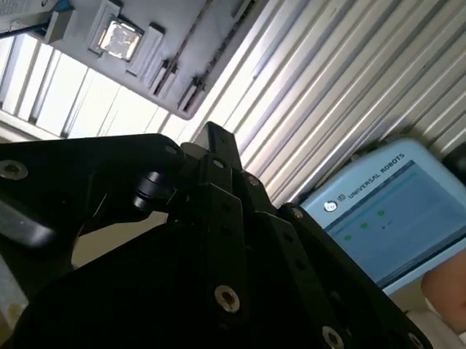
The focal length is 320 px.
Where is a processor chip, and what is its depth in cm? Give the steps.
Pixel: (119, 38)
Edge pixels: (104, 31), (135, 47)
Span in the image = √((135 − 104)² + (47 − 31)²) = 35 px
Physical span ≈ 3.3 cm
Distance = focal length × physical span ÷ span in the image = 320 × 3.3 ÷ 35 = 30.2 cm
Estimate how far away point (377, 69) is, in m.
0.356
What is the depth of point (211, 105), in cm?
37.6
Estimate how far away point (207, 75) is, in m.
0.348
